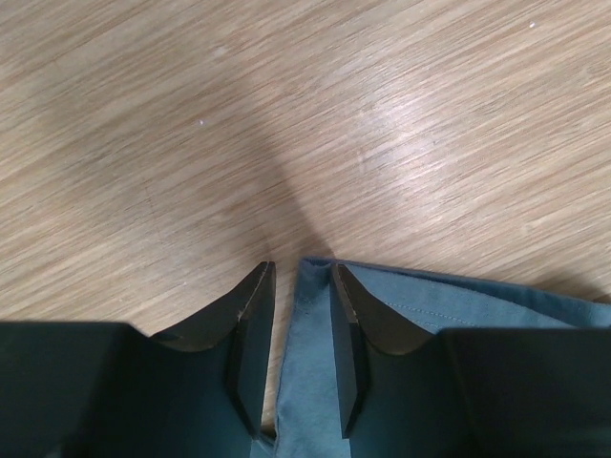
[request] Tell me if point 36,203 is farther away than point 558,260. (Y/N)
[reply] N
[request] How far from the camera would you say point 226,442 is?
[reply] approx. 7.7cm
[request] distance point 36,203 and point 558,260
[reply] approx. 21.2cm
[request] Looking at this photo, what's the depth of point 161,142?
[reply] approx. 13.0cm
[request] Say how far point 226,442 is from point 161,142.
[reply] approx. 9.8cm
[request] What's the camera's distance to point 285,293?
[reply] approx. 15.7cm
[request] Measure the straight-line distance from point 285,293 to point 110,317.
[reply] approx. 7.4cm
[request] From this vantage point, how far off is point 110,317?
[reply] approx. 15.5cm
